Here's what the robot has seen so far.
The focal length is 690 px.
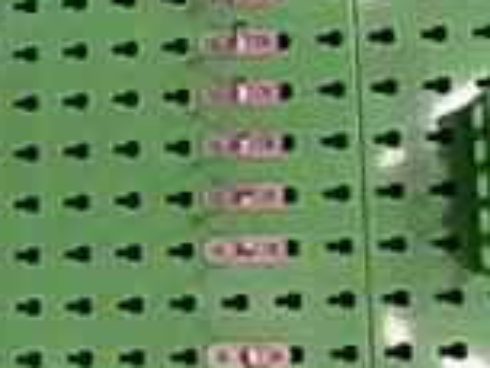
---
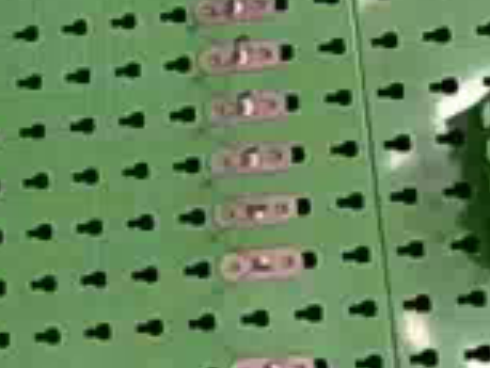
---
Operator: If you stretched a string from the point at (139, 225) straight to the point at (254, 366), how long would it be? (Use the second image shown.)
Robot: 176 mm.
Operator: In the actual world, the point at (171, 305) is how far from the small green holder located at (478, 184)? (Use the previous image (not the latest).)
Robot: 309 mm.
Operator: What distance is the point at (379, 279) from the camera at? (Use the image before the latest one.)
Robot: 659 mm.
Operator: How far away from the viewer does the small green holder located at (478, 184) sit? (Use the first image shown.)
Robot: 633 mm.
